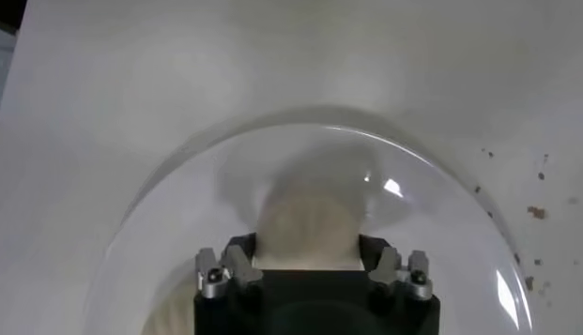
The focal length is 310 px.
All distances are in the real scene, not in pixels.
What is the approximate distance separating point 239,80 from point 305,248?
14.5 centimetres

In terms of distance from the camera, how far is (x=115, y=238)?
221 mm

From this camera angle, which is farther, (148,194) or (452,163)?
(452,163)

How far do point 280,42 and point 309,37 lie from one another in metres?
0.025

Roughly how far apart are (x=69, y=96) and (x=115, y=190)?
0.088 m

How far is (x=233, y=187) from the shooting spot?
234 millimetres

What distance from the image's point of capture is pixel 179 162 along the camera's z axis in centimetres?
24.8

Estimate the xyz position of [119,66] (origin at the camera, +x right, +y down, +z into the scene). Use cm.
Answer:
(-14.3, -8.4, 25.5)

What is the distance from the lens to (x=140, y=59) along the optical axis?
0.255 m

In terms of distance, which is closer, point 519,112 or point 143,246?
point 143,246

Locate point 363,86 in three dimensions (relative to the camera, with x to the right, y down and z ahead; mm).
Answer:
(60, -67, 255)

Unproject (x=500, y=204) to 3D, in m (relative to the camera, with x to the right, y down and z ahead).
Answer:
(0.170, 0.030, 0.248)

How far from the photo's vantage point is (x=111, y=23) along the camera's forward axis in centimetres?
25.8

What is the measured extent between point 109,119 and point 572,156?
1.251ft

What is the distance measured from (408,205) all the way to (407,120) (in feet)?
0.231

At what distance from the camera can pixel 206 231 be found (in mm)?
235

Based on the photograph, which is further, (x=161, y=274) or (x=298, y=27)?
(x=298, y=27)

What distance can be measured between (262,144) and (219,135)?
0.042 m

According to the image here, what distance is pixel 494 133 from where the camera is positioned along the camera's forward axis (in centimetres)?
25.2

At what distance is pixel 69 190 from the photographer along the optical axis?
24.5 cm

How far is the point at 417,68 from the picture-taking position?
10.08 inches
